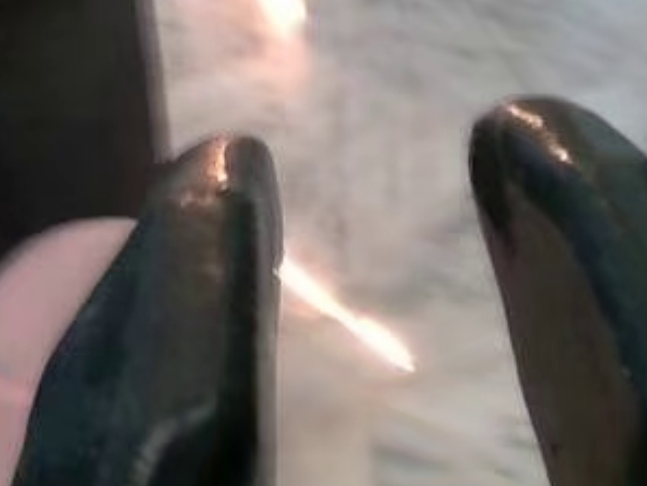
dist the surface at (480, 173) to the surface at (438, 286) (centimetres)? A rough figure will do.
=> 82 centimeters
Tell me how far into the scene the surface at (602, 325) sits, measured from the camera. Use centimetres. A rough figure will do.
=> 7 centimeters
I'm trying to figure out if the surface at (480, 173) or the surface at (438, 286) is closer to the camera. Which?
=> The surface at (480, 173)
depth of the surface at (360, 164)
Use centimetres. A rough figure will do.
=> 106 centimeters
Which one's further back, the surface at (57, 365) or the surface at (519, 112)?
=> The surface at (519, 112)
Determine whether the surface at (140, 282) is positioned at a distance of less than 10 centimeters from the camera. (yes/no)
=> Yes
